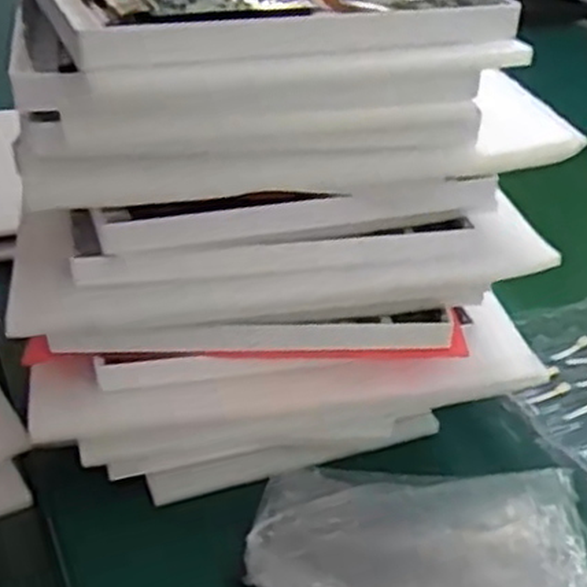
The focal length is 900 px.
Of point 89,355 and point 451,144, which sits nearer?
point 451,144

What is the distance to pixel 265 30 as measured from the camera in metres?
0.47

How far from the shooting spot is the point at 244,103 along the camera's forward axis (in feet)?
1.57

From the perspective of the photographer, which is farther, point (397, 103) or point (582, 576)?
point (582, 576)

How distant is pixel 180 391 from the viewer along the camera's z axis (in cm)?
58.1

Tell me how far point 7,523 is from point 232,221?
0.26 metres

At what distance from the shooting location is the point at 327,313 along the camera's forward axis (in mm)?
569

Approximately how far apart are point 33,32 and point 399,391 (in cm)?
30.9

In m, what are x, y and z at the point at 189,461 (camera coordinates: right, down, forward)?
(-0.073, 0.120, 0.655)

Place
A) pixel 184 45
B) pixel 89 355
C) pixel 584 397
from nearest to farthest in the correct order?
pixel 184 45, pixel 89 355, pixel 584 397

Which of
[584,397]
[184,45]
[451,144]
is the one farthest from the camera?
[584,397]

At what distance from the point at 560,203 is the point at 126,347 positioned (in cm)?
80.2

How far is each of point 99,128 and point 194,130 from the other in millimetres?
48

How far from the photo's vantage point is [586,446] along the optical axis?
68.5 cm

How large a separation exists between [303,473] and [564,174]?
72.4 cm

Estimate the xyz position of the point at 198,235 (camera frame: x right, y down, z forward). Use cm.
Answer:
(-5.5, -3.4, 53.4)

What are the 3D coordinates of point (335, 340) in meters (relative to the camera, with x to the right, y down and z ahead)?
(0.027, 0.030, 0.580)

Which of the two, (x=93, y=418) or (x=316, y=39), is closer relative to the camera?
(x=316, y=39)

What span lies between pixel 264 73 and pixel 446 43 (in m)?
0.11

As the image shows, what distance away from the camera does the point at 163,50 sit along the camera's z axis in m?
0.45

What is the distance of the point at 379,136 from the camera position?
0.51 meters

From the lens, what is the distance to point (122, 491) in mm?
645

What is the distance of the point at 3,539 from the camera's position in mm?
615
